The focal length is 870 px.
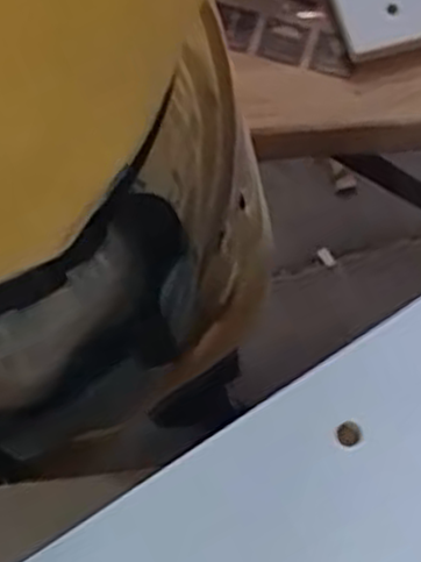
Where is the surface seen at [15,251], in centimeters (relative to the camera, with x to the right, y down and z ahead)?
(-7.2, -1.0, 33.6)

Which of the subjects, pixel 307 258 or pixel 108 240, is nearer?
pixel 108 240

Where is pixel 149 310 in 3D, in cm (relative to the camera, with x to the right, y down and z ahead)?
(-3.8, 1.9, 56.2)

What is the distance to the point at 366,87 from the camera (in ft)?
2.515

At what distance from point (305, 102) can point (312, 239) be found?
599 mm

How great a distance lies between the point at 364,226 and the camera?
53.51 inches

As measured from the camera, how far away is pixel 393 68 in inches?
30.29

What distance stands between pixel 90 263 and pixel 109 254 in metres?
0.011

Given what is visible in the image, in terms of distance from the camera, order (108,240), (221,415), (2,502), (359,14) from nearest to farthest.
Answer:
(108,240), (2,502), (359,14), (221,415)

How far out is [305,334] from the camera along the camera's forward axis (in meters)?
1.331

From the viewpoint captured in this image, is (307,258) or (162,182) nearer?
(162,182)

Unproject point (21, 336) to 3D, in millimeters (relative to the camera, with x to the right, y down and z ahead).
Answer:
(-95, 29, 454)

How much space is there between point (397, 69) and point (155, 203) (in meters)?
0.393

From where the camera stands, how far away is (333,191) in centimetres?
137.3

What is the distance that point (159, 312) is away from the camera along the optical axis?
0.562 metres

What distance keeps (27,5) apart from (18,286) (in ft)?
0.657

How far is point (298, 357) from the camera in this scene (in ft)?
4.342

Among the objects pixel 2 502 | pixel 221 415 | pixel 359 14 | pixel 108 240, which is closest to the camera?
pixel 108 240

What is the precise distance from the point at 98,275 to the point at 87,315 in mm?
31

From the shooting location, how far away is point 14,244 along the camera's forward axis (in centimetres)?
33.0

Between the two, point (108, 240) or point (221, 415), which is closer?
point (108, 240)

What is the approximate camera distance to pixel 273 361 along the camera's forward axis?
4.348 ft

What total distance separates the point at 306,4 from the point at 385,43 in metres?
0.087
